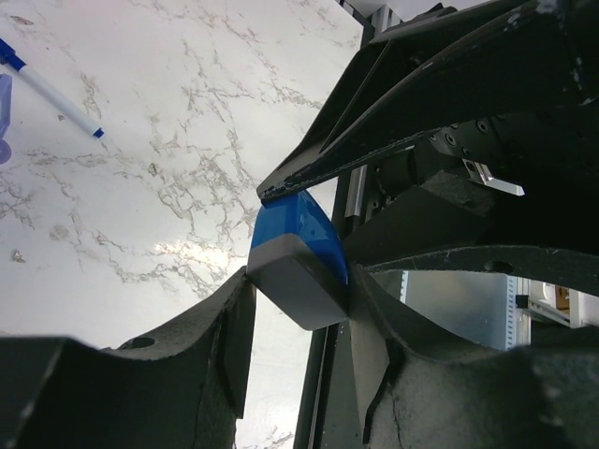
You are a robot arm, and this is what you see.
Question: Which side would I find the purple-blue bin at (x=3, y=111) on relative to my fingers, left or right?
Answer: Left

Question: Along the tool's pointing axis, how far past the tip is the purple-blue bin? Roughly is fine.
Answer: About 153 millimetres

